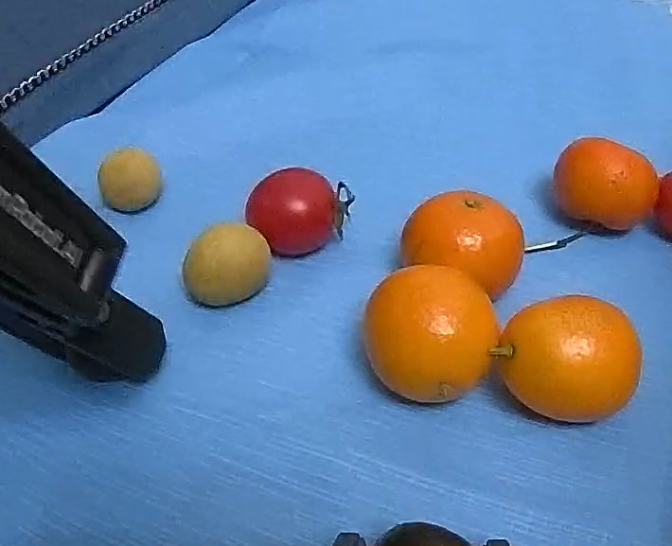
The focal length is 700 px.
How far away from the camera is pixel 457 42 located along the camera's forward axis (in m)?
0.373

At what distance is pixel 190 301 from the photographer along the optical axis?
23.9 cm

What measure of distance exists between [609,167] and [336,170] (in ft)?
0.359

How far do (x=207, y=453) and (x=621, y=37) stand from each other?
0.333 meters

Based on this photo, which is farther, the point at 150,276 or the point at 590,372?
the point at 150,276

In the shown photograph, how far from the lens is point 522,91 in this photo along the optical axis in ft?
1.090

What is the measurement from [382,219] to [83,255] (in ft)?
0.483

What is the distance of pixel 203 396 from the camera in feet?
0.680

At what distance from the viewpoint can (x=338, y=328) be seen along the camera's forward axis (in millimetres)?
225

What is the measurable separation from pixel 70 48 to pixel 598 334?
0.295 meters

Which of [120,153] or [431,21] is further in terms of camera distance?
[431,21]

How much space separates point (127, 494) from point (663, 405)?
159 millimetres

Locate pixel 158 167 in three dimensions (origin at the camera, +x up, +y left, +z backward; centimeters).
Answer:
(4.4, 7.2, -27.9)

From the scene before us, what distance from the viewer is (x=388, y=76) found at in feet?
1.129

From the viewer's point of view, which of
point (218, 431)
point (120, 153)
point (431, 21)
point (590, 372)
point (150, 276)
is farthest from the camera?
point (431, 21)

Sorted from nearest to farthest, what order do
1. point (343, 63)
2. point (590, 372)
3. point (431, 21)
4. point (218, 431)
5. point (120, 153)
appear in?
point (590, 372)
point (218, 431)
point (120, 153)
point (343, 63)
point (431, 21)

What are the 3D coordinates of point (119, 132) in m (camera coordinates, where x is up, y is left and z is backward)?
(0.069, 0.103, -0.321)

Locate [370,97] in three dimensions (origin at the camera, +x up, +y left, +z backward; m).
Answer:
(0.084, -0.015, -0.332)

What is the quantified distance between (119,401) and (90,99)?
21.7 centimetres

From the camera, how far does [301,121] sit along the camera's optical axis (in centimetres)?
32.1

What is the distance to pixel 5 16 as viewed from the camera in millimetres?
291

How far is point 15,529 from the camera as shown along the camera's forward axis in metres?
0.174

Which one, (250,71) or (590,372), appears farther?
(250,71)
